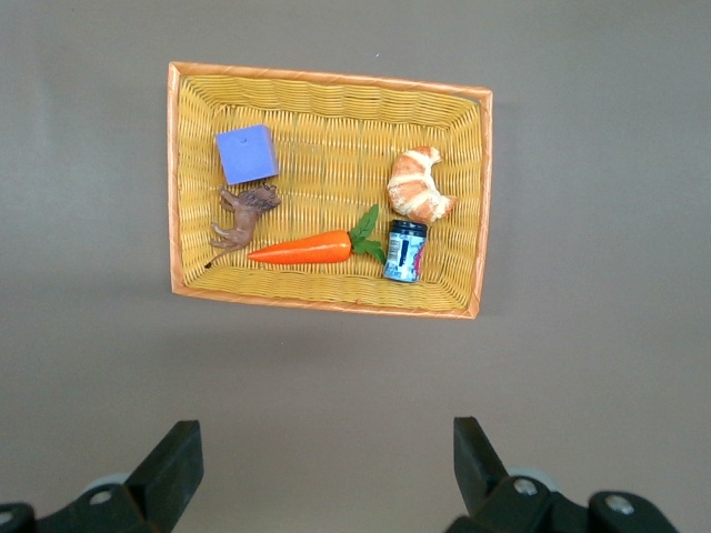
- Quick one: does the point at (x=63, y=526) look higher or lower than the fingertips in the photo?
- The point at (x=63, y=526) is lower in the photo.
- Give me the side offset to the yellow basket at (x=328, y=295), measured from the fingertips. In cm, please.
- 2.4 cm to the left.
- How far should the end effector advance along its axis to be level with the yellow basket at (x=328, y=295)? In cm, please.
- Around 39.6 cm to go.
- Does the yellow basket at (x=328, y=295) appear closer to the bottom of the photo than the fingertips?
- No.
